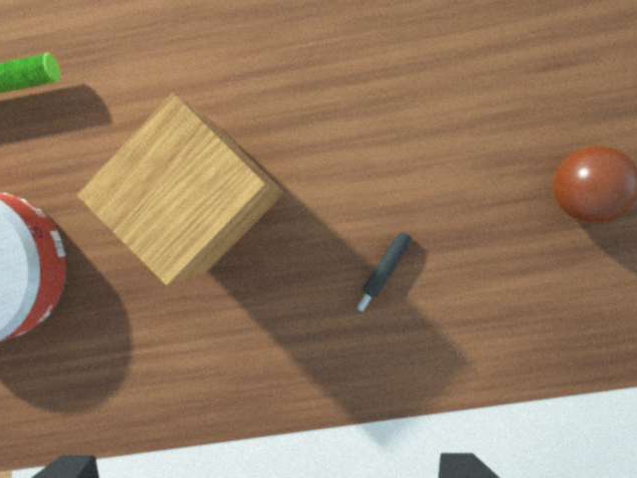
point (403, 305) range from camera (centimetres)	30.1
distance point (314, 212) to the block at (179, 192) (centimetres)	9.0
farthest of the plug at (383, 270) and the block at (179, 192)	plug
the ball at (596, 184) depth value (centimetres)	25.6
